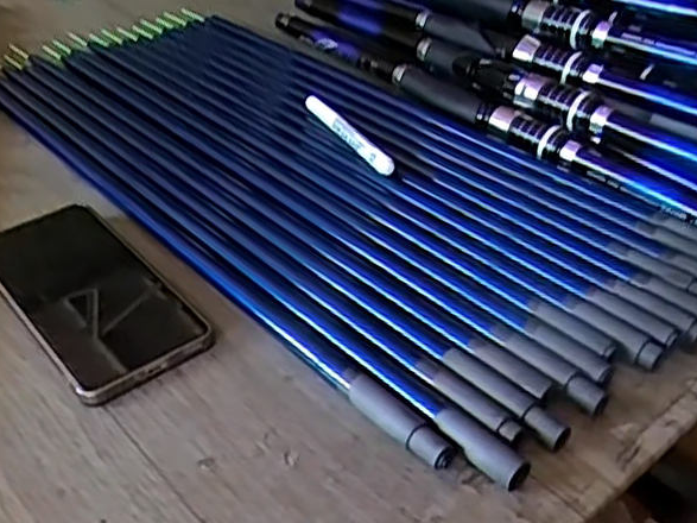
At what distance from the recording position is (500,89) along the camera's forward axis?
1.989ft

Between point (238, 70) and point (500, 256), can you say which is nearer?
point (500, 256)

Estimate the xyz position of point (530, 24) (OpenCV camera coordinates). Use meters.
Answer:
(0.147, -0.192, 0.639)

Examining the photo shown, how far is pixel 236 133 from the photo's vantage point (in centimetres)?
59.4

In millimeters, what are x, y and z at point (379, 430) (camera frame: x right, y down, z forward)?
(14, 79, 366)

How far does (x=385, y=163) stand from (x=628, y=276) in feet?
0.569

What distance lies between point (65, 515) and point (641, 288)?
12.55 inches

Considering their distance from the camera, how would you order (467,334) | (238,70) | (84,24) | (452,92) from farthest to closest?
(84,24)
(238,70)
(452,92)
(467,334)

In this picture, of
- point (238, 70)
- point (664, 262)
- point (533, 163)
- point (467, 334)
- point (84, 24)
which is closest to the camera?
point (467, 334)

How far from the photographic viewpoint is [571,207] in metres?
0.521

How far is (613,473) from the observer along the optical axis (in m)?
0.355

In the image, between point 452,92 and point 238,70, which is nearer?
point 452,92

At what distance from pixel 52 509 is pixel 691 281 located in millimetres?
350

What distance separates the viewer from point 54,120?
614 millimetres

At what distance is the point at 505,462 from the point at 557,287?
0.453ft

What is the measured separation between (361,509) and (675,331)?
7.55 inches

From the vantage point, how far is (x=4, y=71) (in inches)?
27.69

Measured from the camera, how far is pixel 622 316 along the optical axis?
1.374ft

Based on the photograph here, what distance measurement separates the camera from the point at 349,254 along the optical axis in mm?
467

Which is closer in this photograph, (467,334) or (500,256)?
(467,334)

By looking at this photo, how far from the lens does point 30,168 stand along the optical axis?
0.567 meters

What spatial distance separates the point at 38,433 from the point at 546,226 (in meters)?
0.320

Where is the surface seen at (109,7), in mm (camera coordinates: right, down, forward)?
(-258, -274, 846)
